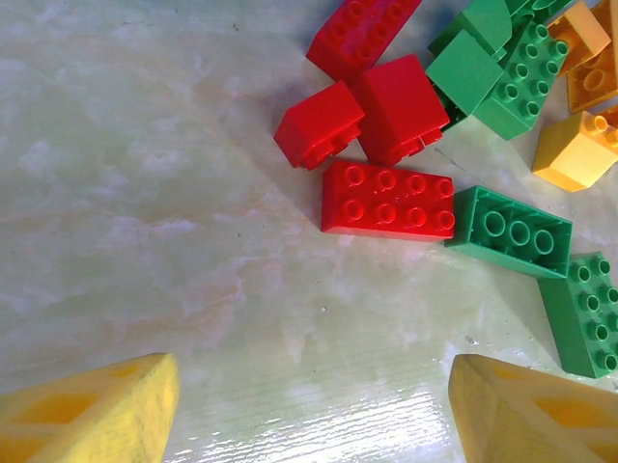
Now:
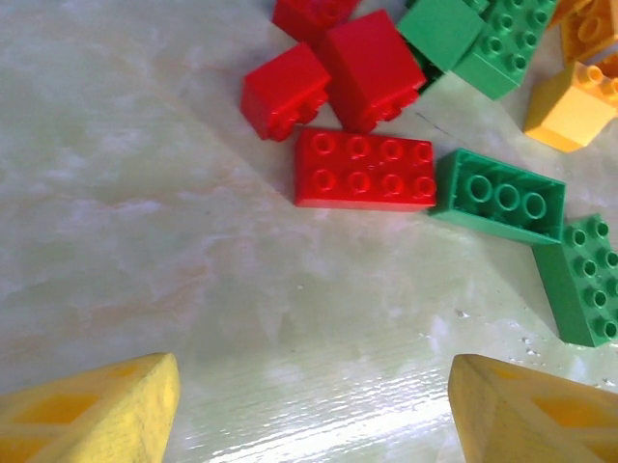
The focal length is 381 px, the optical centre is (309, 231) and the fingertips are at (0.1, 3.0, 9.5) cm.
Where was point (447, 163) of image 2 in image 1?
[465, 198]
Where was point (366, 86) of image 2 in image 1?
[396, 124]
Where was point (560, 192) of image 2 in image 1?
[567, 230]
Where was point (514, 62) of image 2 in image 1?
[528, 107]
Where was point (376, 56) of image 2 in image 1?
[406, 97]
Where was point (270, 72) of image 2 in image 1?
[311, 107]
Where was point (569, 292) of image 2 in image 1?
[573, 325]
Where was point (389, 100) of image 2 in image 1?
[416, 138]
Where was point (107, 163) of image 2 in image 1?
[148, 182]
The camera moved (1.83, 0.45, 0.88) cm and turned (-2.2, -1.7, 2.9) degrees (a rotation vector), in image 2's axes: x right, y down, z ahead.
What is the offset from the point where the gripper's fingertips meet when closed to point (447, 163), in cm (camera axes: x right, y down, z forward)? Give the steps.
Same point in image 1: (465, 198)
Lens distortion: small
Without the rotation = (465, 198) rotated by (2.2, 1.7, -2.9) degrees = (477, 174)
Parallax in x = 477 - 447 = 30 px
Pixels from centre = 477 - 309 = 168 px
Depth = (focal length × move right - pixels from centre × move ahead) / parallax = (381 × 1.83 - 168 × 0.88) / 30 = (697.23 - 147.84) / 30 = 549.39 / 30 = 18.3 cm
Right of the camera = (x - centre x) × depth / focal length = (447 - 309) × 18.3 / 381 = 6.6 cm
Down from the camera = (y - centre y) × depth / focal length = (163 - 231) × 18.3 / 381 = -3.3 cm
From the fingertips = (right, down, depth) - fingertips = (6.6, -3.3, 18.3) - (0.1, 3.0, 9.5) = (6.5, -6.3, 8.8) cm
Between the fingers? no
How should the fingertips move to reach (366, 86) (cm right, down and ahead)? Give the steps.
Same point in image 1: (396, 124)
Lens distortion: small
Without the rotation = (396, 124) rotated by (2.2, 1.7, -2.9) degrees = (403, 103)
Parallax in x = 403 - 366 = 37 px
Pixels from centre = 403 - 309 = 94 px
Depth = (focal length × move right - pixels from centre × move ahead) / parallax = (381 × 1.83 - 94 × 0.88) / 37 = (697.23 - 82.72) / 37 = 614.51 / 37 = 16.6 cm
Right of the camera = (x - centre x) × depth / focal length = (366 - 309) × 16.6 / 381 = 2.5 cm
Down from the camera = (y - centre y) × depth / focal length = (86 - 231) × 16.6 / 381 = -6.3 cm
From the fingertips = (right, down, depth) - fingertips = (2.5, -6.3, 16.6) - (0.1, 3.0, 9.5) = (2.4, -9.3, 7.1) cm
Between the fingers? no
